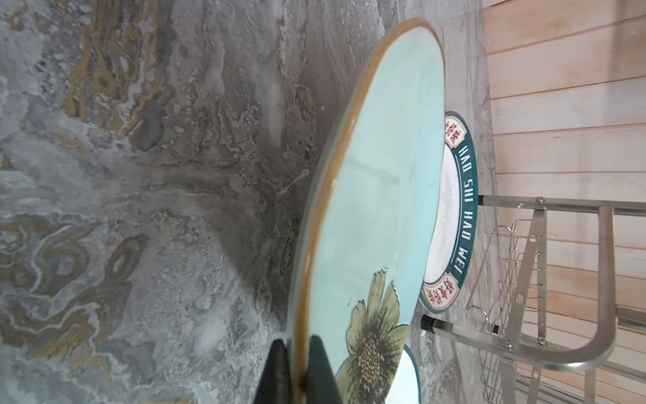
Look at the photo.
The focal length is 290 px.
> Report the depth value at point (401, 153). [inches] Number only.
6.4
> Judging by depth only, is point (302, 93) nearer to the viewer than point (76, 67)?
No
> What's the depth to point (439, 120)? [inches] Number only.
6.9
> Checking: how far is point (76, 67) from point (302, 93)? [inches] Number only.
4.4
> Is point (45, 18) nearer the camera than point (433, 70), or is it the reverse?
point (45, 18)
